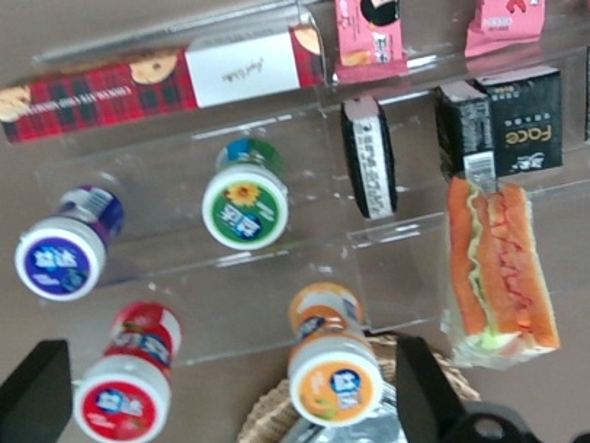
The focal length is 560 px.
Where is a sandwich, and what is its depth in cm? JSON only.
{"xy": [497, 282], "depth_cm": 31.0}
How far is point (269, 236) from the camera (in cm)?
36.6
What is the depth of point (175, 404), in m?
0.608
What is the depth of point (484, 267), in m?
0.319
